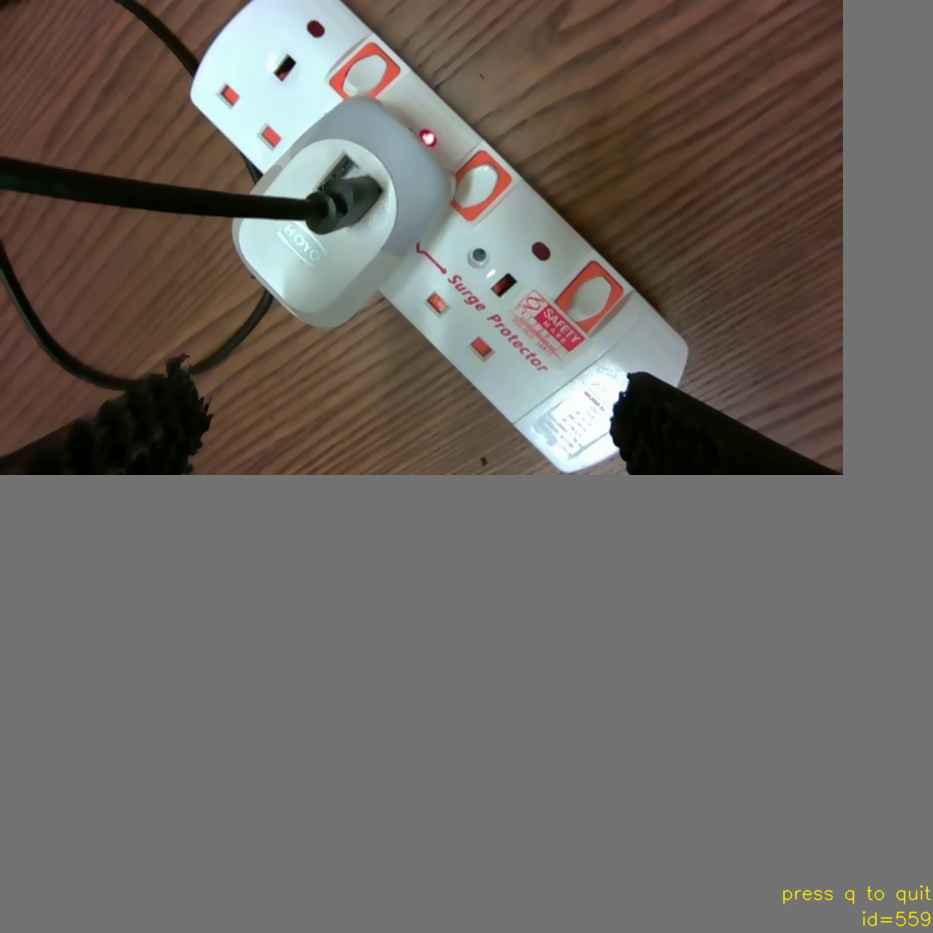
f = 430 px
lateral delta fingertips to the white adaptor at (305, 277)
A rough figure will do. 33 millimeters to the left
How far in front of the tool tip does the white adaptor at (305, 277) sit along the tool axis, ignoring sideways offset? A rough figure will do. approximately 36 millimeters
